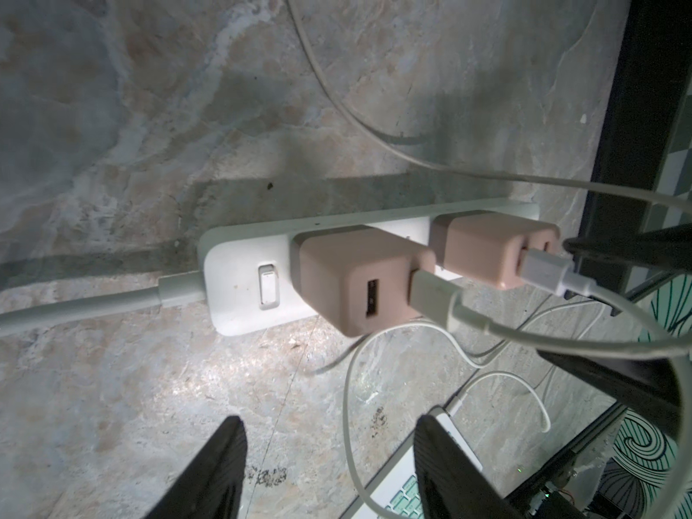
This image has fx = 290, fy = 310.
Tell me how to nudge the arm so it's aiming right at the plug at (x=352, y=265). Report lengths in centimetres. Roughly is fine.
right 1 / up 5
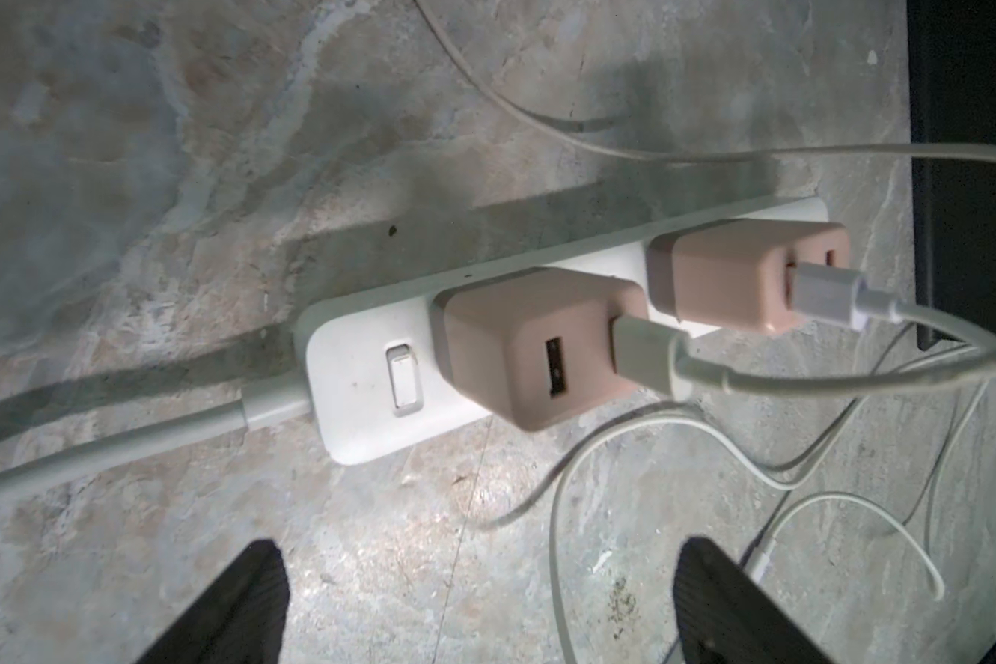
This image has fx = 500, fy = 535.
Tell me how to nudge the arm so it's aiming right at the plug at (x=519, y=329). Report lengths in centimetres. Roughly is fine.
right 1 / up 3
